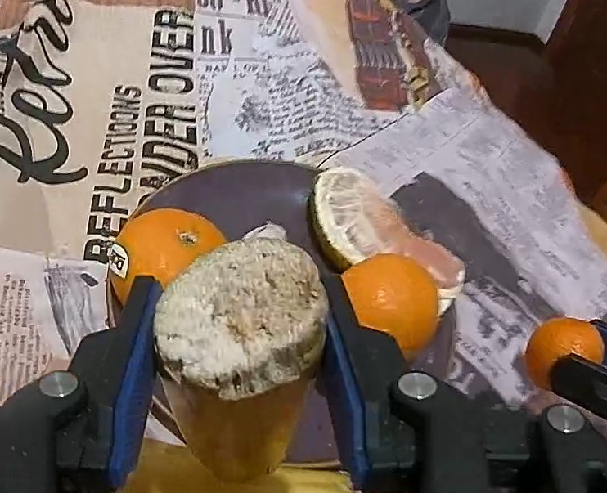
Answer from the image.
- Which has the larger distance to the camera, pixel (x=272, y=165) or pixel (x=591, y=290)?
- pixel (x=591, y=290)
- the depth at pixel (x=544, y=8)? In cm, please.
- 203.7 cm
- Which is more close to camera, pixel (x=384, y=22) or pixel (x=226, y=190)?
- pixel (x=226, y=190)
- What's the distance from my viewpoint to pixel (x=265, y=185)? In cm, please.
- 31.6 cm
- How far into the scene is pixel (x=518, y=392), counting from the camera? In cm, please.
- 27.7 cm
